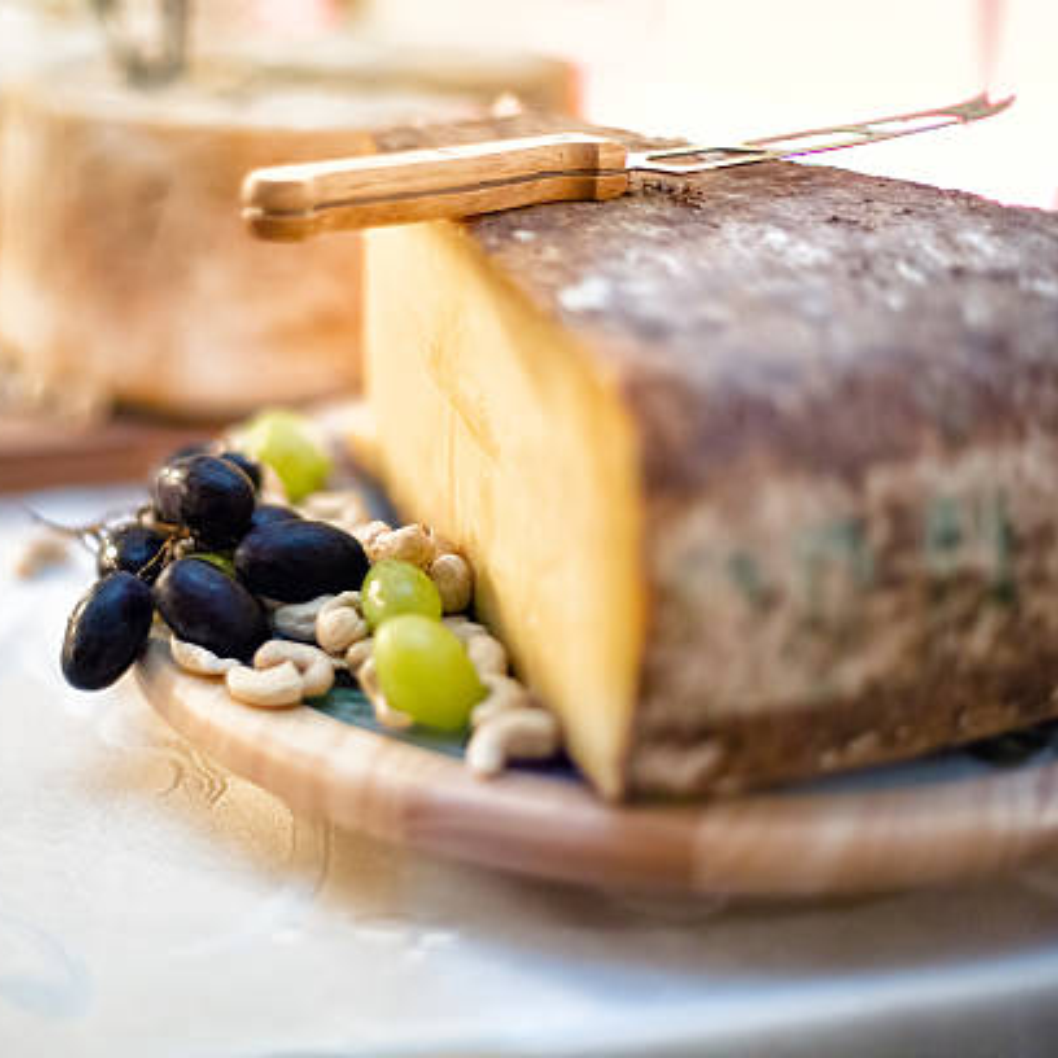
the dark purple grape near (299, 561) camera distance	47.8 centimetres
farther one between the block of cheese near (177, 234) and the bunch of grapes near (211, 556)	the block of cheese
